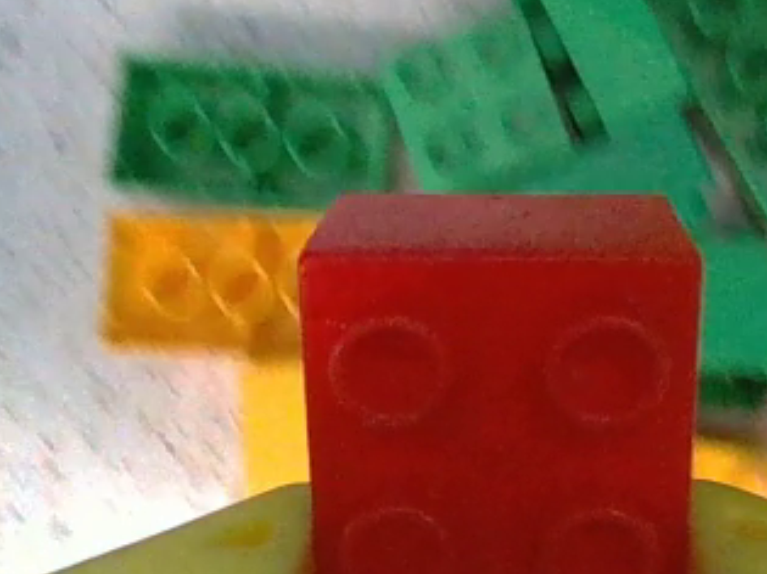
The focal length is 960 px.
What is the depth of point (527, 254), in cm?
7.4
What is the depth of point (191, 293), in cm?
21.4
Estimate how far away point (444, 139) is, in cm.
19.2
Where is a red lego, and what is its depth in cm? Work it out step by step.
Pixel: (500, 341)
Edge pixels: (312, 474), (687, 474)
Span in the image = 687 - 312 = 375 px
Physical span ~ 3.0 cm
Depth = focal length * physical span / span in the image = 960 * 3.0 / 375 = 7.7 cm
